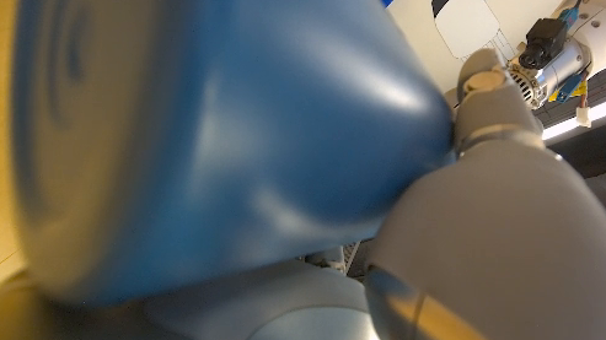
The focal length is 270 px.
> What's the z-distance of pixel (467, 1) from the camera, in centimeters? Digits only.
325.1
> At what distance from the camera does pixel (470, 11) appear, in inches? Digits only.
128.8
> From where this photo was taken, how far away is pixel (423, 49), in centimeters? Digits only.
367.4
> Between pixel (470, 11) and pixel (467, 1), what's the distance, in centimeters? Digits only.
10.7
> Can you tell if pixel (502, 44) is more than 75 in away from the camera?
yes
